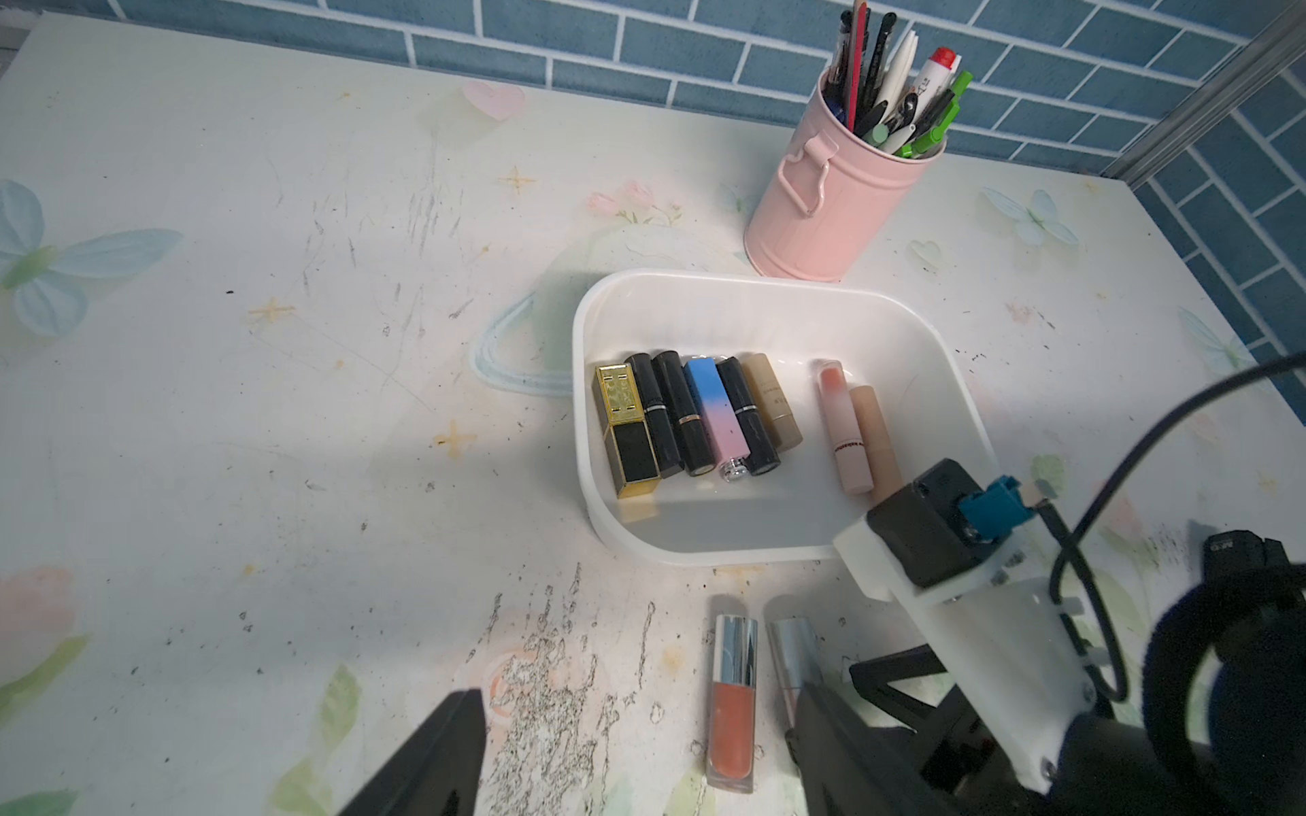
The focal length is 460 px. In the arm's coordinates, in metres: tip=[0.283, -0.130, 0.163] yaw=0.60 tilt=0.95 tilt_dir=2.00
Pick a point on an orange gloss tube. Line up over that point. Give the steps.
Orange gloss tube: pixel (737, 630)
Spot straight below the gripper: (564, 686)
Error right in the image ≈ 0.094 m
Error up in the image ≈ 0.026 m
Image right, in the arm's axes = (cos(yaw), sin(yaw)) = (cos(0.60), sin(0.60)) = (0.825, 0.565)
Image up, in the arm's axes = (-sin(yaw), cos(yaw)) = (-0.565, 0.825)
Move = error right × image right + error up × image up = 0.094 × (0.825, 0.565) + 0.026 × (-0.565, 0.825) = (0.063, 0.075) m
Goal = tip + move = (0.283, -0.130) + (0.063, 0.075) = (0.346, -0.055) m
Distance to move = √(0.063² + 0.075²) = 0.098 m
Already lined up (within 0.02 m)? 0.098 ≥ 0.02, so no
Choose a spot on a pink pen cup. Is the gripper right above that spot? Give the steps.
Pink pen cup: pixel (836, 188)
Spot straight below the gripper: (564, 686)
Error right in the image ≈ 0.153 m
Error up in the image ≈ 0.278 m
Image right, in the arm's axes = (cos(yaw), sin(yaw)) = (cos(0.60), sin(0.60)) = (0.825, 0.565)
Image up, in the arm's axes = (-sin(yaw), cos(yaw)) = (-0.565, 0.825)
Move = error right × image right + error up × image up = 0.153 × (0.825, 0.565) + 0.278 × (-0.565, 0.825) = (-0.031, 0.316) m
Goal = tip + move = (0.283, -0.130) + (-0.031, 0.316) = (0.252, 0.186) m
Distance to move = √((-0.031)² + 0.316²) = 0.318 m
Lined up (within 0.02 m)? 0.318 ≥ 0.02, so no
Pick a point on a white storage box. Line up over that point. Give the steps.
White storage box: pixel (777, 517)
Spot straight below the gripper: (564, 686)
Error right in the image ≈ 0.131 m
Error up in the image ≈ 0.090 m
Image right, in the arm's axes = (cos(yaw), sin(yaw)) = (cos(0.60), sin(0.60)) = (0.825, 0.565)
Image up, in the arm's axes = (-sin(yaw), cos(yaw)) = (-0.565, 0.825)
Move = error right × image right + error up × image up = 0.131 × (0.825, 0.565) + 0.090 × (-0.565, 0.825) = (0.057, 0.148) m
Goal = tip + move = (0.283, -0.130) + (0.057, 0.148) = (0.340, 0.018) m
Distance to move = √(0.057² + 0.148²) = 0.159 m
Already lined up (within 0.02 m)? 0.159 ≥ 0.02, so no
